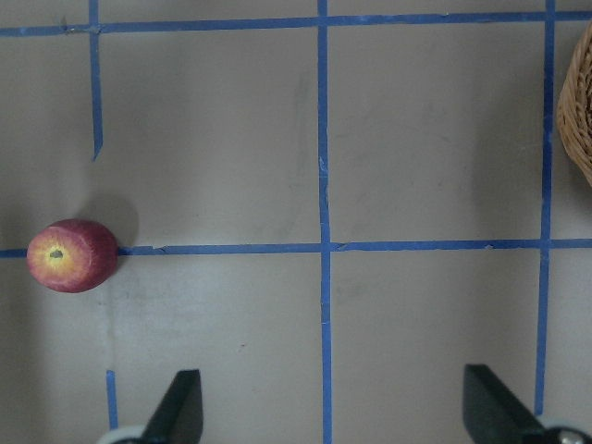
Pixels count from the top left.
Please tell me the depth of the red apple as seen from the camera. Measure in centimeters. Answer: About 41.8 cm.
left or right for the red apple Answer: I'm going with left.
